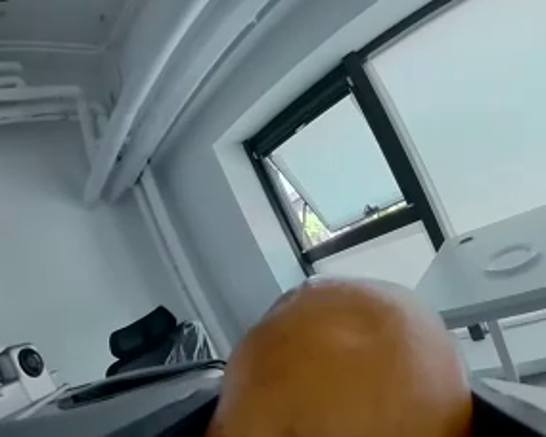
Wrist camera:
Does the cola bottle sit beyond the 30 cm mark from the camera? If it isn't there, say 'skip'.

skip

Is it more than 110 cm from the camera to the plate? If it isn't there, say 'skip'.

No

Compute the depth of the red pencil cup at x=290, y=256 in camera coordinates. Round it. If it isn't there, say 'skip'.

skip

